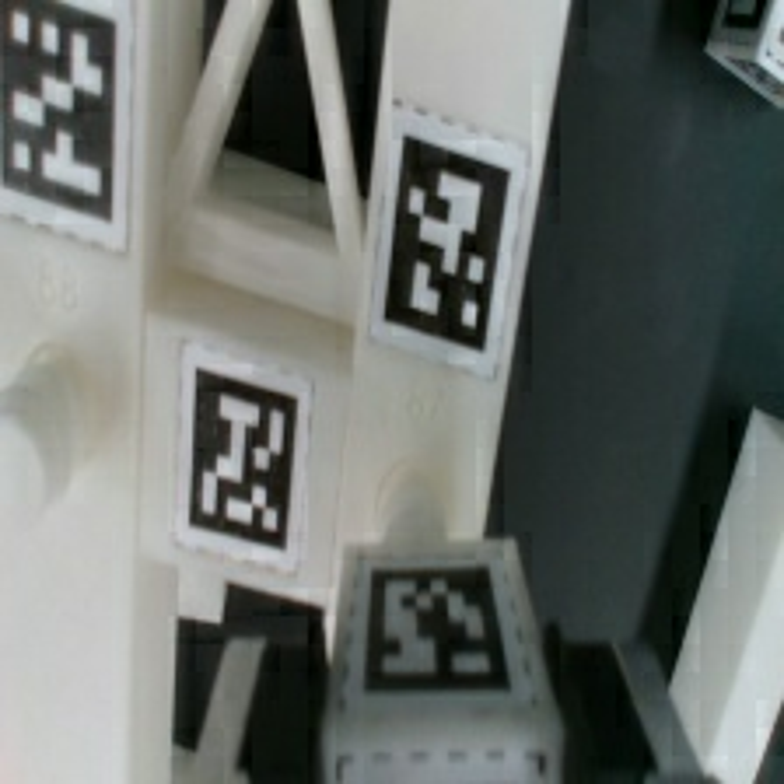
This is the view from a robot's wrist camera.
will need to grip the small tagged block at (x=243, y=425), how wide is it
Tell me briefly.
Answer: The small tagged block at (x=243, y=425): about 1.0 inches.
